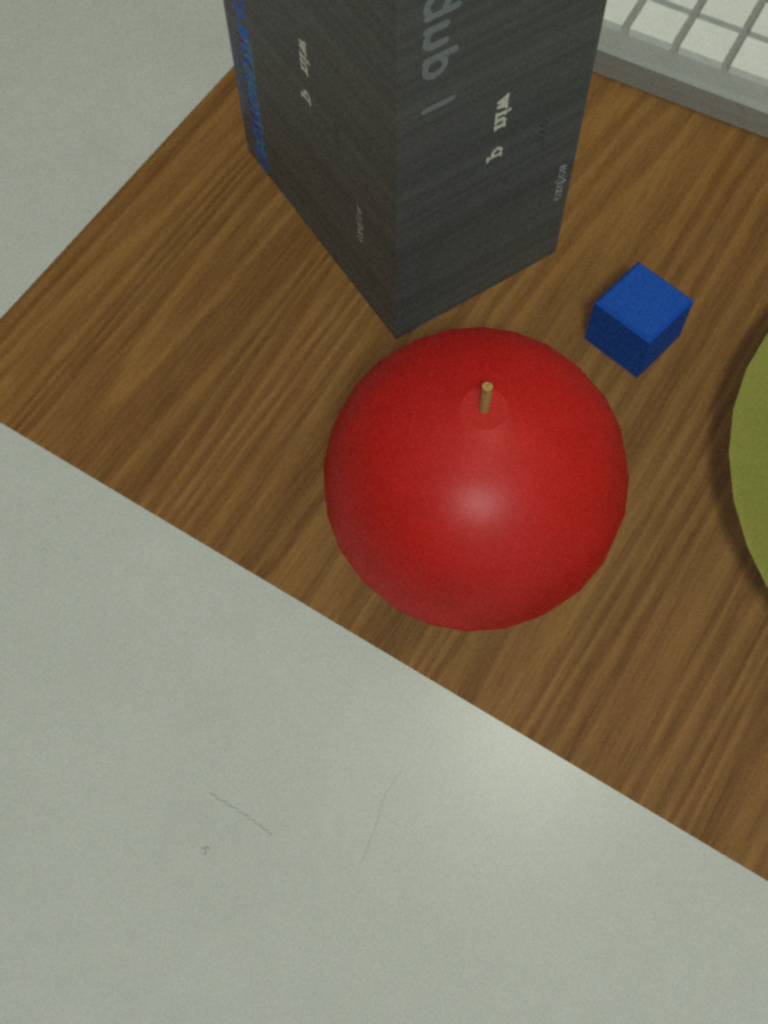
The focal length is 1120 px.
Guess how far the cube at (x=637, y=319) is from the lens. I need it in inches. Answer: 13.3
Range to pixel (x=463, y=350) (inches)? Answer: 10.9
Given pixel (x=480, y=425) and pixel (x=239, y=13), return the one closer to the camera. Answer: pixel (x=480, y=425)
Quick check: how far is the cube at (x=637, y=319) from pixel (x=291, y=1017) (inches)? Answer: 8.6
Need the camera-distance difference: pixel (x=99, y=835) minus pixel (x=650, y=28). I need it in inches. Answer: -3.9
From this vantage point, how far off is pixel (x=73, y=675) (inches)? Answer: 12.4
